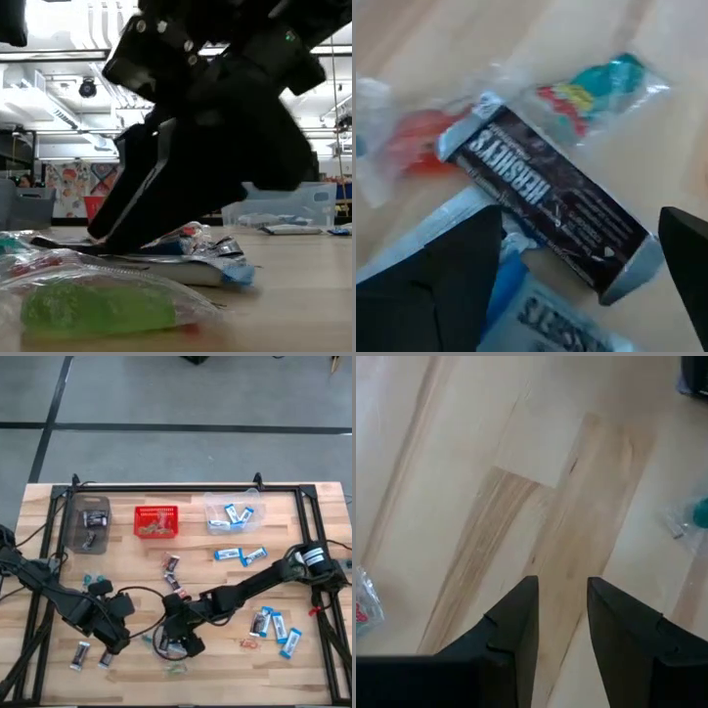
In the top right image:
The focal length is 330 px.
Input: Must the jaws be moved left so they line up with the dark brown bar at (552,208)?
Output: Yes
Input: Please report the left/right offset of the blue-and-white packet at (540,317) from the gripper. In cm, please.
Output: Left by 1.6 cm
